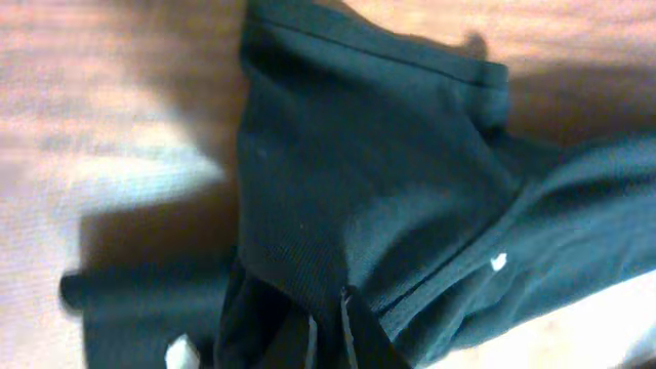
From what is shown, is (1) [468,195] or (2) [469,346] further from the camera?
(2) [469,346]

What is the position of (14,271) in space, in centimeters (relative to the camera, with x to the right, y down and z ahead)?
(-15.0, 4.1, 15.6)

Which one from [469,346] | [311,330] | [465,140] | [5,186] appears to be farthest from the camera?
[469,346]

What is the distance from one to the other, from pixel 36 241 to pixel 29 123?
5.6cm

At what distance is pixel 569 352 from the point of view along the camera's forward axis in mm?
362

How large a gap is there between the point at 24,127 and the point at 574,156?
315mm

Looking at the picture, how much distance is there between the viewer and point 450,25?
18.7 cm

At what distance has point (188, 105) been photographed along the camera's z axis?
157mm

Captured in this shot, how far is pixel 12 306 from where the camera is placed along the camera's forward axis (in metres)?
0.161

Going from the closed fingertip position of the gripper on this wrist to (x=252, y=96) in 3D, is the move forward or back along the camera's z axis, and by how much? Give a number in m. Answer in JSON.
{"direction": "forward", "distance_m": 0.068}

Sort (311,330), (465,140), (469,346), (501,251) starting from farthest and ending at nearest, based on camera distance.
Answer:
(469,346) → (501,251) → (465,140) → (311,330)

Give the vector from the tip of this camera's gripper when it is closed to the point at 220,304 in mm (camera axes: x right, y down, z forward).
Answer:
(-61, 34, 93)

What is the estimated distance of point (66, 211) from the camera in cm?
15.5

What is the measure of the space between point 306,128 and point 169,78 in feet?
0.221

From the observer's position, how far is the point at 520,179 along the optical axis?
0.732ft

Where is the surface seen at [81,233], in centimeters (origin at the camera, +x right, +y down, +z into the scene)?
(-12.1, 2.3, 16.0)

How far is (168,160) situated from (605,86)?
30.0cm

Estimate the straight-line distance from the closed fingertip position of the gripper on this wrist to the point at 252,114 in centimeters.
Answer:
10.4

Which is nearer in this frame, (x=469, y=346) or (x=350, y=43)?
(x=350, y=43)

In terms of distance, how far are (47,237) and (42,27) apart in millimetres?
93

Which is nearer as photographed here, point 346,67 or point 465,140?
point 346,67

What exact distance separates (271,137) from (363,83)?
59 mm

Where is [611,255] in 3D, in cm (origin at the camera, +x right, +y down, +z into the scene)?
(25.7, 6.5, 30.2)

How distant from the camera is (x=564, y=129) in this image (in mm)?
244

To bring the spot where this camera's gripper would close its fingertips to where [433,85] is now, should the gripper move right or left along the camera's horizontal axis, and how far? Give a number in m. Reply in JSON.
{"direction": "right", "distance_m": 0.061}

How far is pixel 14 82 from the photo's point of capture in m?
0.133

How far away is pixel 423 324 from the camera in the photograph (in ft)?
0.773
